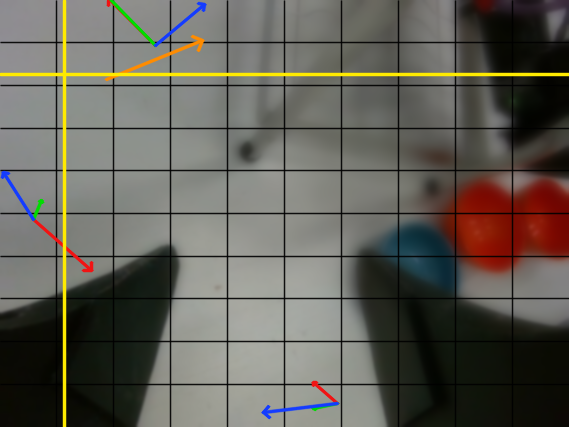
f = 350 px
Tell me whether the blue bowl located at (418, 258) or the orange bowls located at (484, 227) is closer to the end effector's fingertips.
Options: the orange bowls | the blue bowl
the blue bowl
